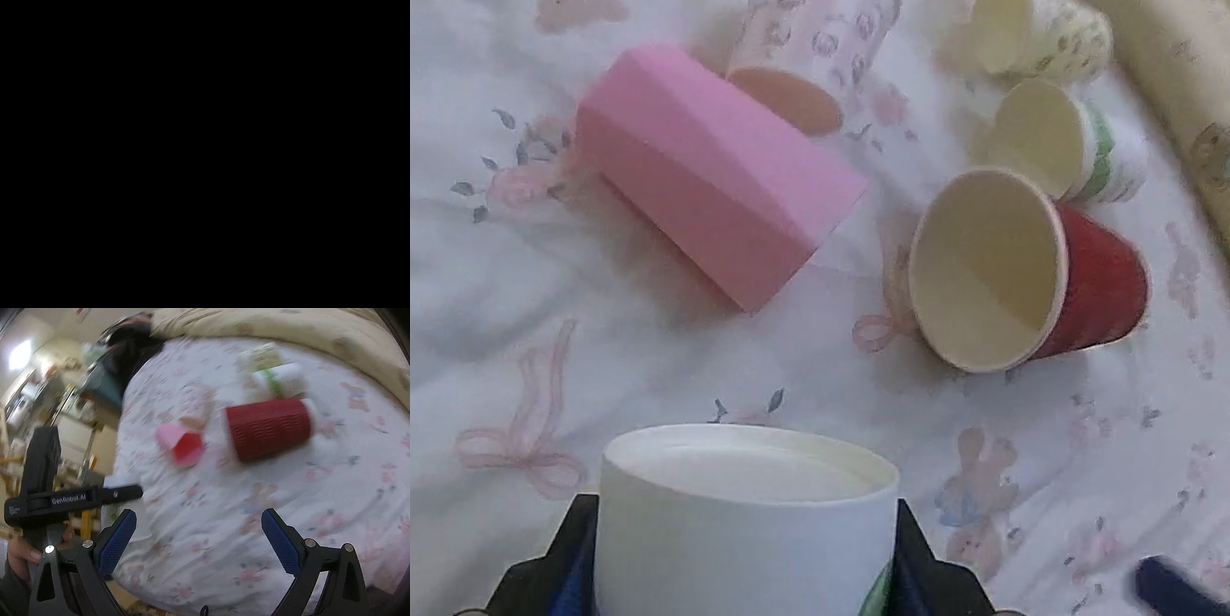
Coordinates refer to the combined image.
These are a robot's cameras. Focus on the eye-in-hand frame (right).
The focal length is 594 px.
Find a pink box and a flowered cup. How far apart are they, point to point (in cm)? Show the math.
Pink box: at (716, 177), depth ≈ 18.3 cm
Flowered cup: at (817, 23), depth ≈ 20.2 cm
Difference across the image ≈ 8.2 cm
Depth difference = 20.2 − 18.3 = 1.9 cm
Straight-line distance = √(difference across the image² + depth difference²) = √(8.2² + 1.9²) = 8.4 cm
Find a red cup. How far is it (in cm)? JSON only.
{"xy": [1034, 274], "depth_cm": 21.2}
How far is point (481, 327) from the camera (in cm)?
19.8
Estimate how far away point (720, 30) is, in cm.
25.0
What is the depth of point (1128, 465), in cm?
29.9
